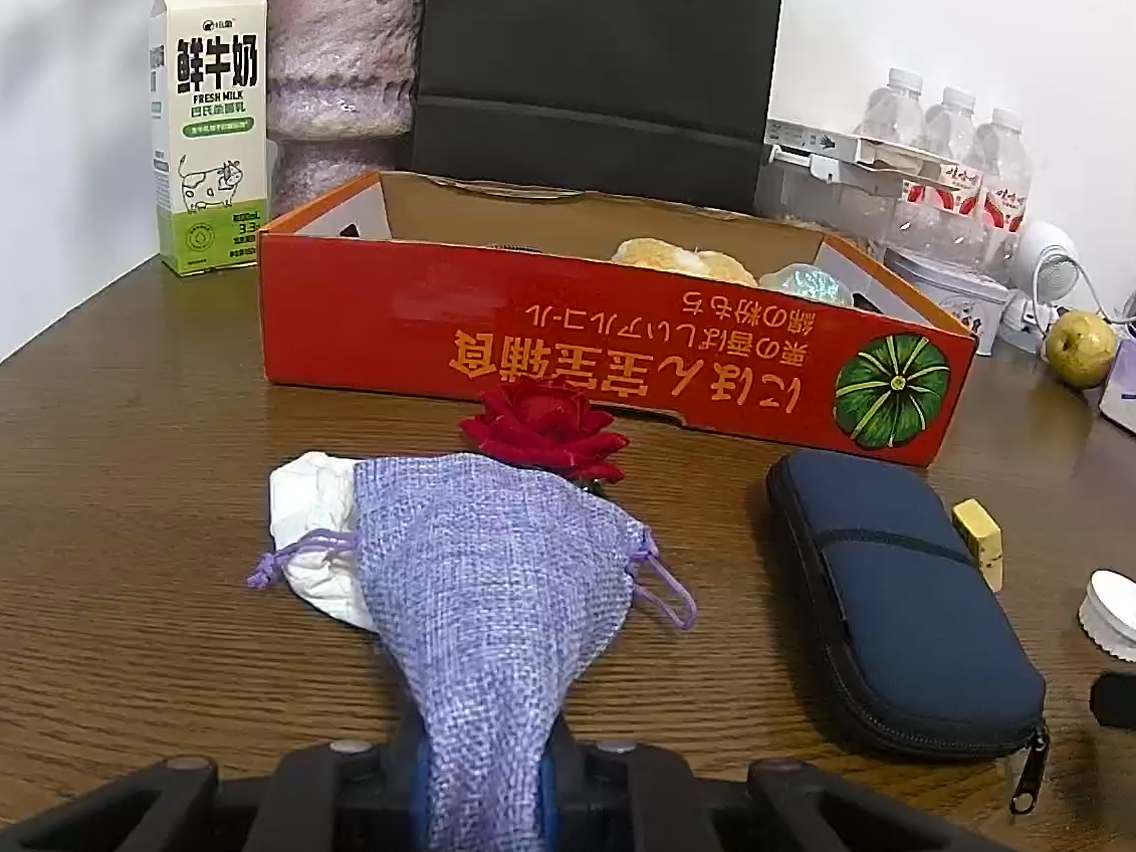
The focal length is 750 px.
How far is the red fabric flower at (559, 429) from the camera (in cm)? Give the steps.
Physical size ≈ 5.0 cm
Opposite edges: (484, 411), (625, 446)
Size in pixels = √((625 - 484)² + (446 - 411)²) = 145 px
Distance = focal length · physical size / size in pixels = 750 · 5.0 / 145 = 25.9 cm
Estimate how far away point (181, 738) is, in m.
0.162
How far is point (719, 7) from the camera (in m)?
0.407
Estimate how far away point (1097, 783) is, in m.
0.157
